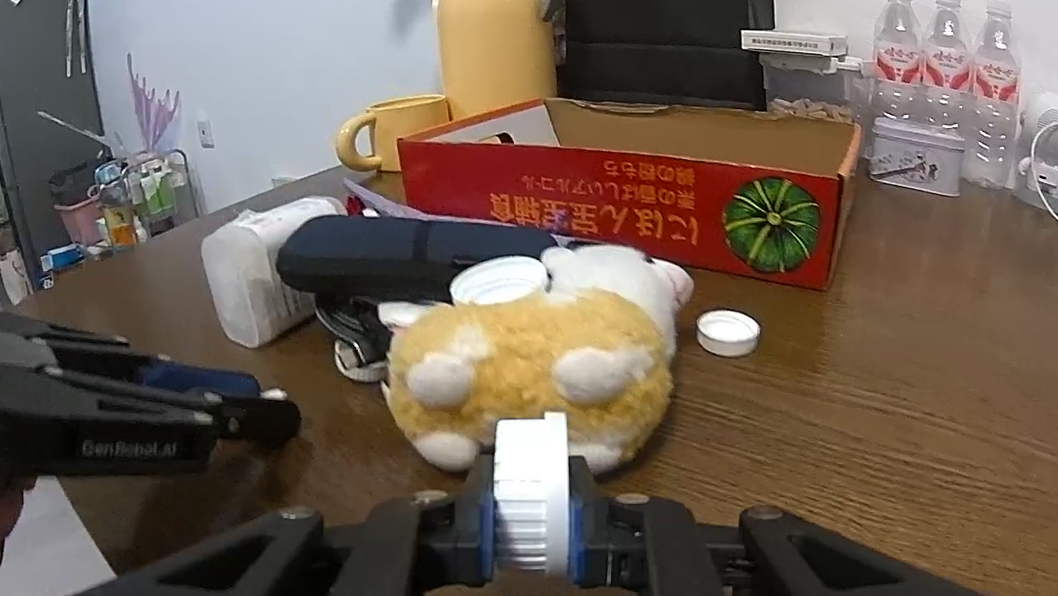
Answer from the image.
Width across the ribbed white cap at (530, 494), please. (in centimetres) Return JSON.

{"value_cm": 1.4}

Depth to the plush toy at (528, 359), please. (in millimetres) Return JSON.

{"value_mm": 200}

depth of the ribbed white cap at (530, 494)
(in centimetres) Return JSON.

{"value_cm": 10.7}

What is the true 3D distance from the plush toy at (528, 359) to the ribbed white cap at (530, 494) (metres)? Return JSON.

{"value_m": 0.095}

